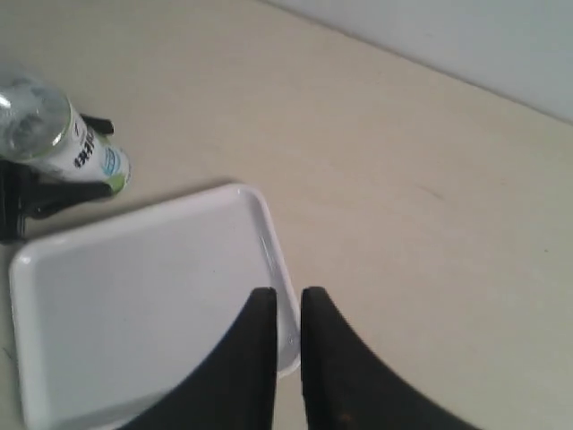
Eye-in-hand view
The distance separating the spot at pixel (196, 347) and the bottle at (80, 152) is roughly 20.3 cm.
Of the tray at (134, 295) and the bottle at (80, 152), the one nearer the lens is the bottle.
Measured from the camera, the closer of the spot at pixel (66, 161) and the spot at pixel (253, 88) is the spot at pixel (66, 161).
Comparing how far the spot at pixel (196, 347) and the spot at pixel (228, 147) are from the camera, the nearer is the spot at pixel (196, 347).
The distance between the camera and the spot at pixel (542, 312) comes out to 41.8 cm.
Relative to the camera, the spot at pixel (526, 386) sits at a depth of 40.1 cm.
